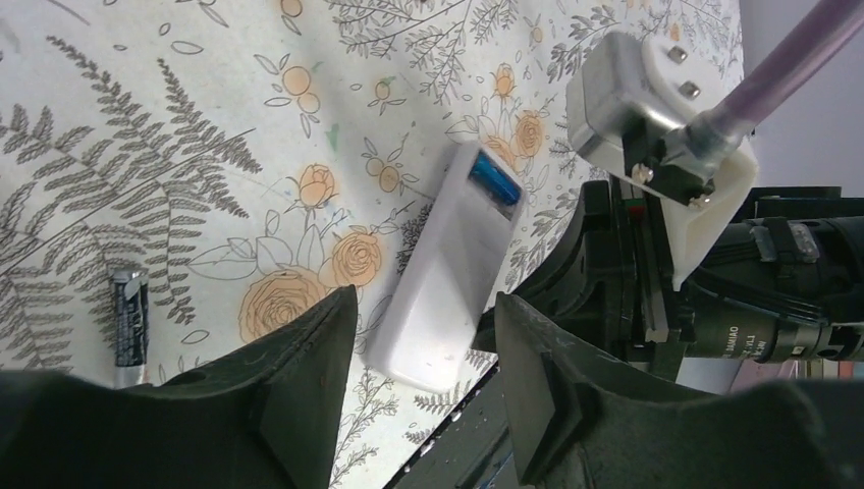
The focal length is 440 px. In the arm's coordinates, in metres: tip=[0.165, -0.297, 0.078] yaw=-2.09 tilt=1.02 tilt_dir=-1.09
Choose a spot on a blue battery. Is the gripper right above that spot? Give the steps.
Blue battery: at (487, 175)
Going straight down, the gripper lands at: (330, 281)
Gap right in the picture ~ 0.085 m
Gap up in the picture ~ 0.052 m
Picture right, in the arm's axes = (cos(yaw), sin(yaw)) = (cos(-2.09), sin(-2.09)) = (-0.496, -0.868)
Picture up, in the arm's axes = (-sin(yaw), cos(yaw)) = (0.868, -0.496)
Move = gap right * picture right + gap up * picture up = 0.085 * (-0.496, -0.868) + 0.052 * (0.868, -0.496) = (0.003, -0.100) m
Goal = tip + move = (0.165, -0.297) + (0.003, -0.100) = (0.168, -0.397) m
Distance to move = sqrt(0.003**2 + (-0.100)**2) = 0.100 m
Lined up (within 0.02 m)? 0.100 >= 0.02, so no
